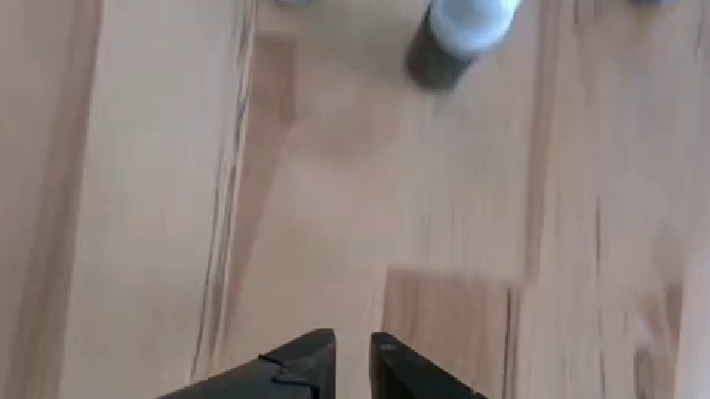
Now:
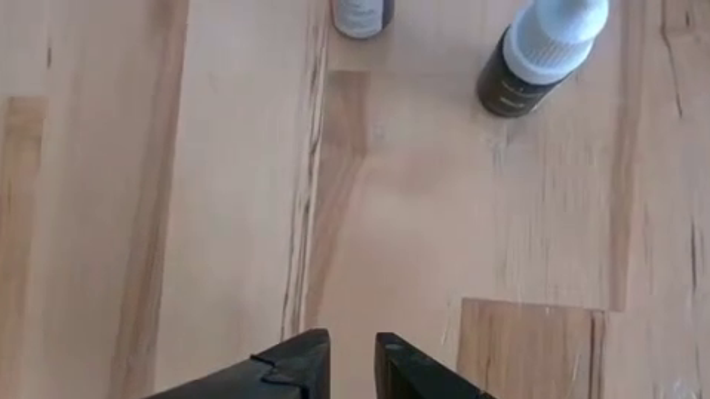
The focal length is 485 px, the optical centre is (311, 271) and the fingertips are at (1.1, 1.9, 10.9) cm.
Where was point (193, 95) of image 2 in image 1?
[112, 48]
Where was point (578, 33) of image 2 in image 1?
[500, 2]
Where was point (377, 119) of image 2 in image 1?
[305, 85]
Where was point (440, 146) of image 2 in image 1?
[368, 116]
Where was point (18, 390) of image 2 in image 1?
out of view
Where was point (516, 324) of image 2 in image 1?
[439, 294]
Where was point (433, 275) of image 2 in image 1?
[359, 245]
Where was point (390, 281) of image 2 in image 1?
[316, 251]
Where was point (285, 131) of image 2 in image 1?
[212, 89]
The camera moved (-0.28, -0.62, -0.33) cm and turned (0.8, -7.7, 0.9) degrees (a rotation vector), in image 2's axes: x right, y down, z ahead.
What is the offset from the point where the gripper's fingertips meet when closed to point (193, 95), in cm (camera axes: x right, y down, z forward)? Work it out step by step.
Match in image 1: (112, 48)
Lens distortion: small
With the camera's turn undone = (112, 48) rotated by (-0.8, 7.7, -0.9) degrees = (182, 68)
Disparity in y = 68 - 95 = -27 px
Pixels from centre = 68 - 271 = -203 px
Depth = (focal length × move down - pixels from centre × move ahead) / disparity = (485 × (-0.62) - (-203) × (-0.33)) / (-27) = (-300.7 - 66.99) / (-27) = -367.69 / (-27) = 13.6 cm
Right of the camera = (x - centre x) × depth / focal length = (193 - 311) × 13.6 / 485 = -3.3 cm
Down from the camera = (y - centre y) × depth / focal length = (95 - 271) × 13.6 / 485 = -4.9 cm
Offset = (right, down, depth) - fingertips = (-3.3, -4.9, 13.6) - (1.1, 1.9, 10.9) = (-4.4, -6.8, 2.7) cm
If I closed now, would that point be between the fingertips? no
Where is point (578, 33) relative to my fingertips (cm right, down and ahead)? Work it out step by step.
Match in image 1: (500, 2)
Lens distortion: small
With the camera's turn undone = (500, 2) rotated by (-0.8, 7.7, -0.9) degrees = (573, -10)
Disparity in y = -10 - 33 = -43 px
Pixels from centre = -10 - 271 = -281 px
Depth = (focal length × move down - pixels from centre × move ahead) / disparity = (485 × (-0.62) - (-281) × (-0.33)) / (-43) = (-300.7 - 92.73) / (-43) = -393.43 / (-43) = 9.1 cm
Right of the camera = (x - centre x) × depth / focal length = (578 - 311) × 9.1 / 485 = 5.0 cm
Down from the camera = (y - centre y) × depth / focal length = (33 - 271) × 9.1 / 485 = -4.5 cm
Offset = (right, down, depth) - fingertips = (5.0, -4.5, 9.1) - (1.1, 1.9, 10.9) = (3.9, -6.4, -1.8) cm
If I closed now, would that point be between the fingertips? no
